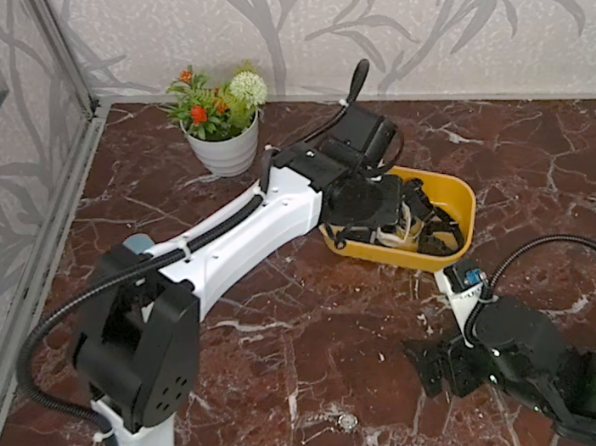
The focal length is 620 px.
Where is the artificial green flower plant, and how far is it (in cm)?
(209, 111), 100.5 cm
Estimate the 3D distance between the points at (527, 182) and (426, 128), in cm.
21.3
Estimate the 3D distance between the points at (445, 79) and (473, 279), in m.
0.629
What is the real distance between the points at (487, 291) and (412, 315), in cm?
29.4
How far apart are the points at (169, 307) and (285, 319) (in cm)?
49.3
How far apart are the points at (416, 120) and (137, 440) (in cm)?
79.9
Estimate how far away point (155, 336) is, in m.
0.472
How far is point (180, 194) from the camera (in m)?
1.094
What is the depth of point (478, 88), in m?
1.266
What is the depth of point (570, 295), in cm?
96.8
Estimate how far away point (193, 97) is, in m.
0.993
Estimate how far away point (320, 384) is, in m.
0.879
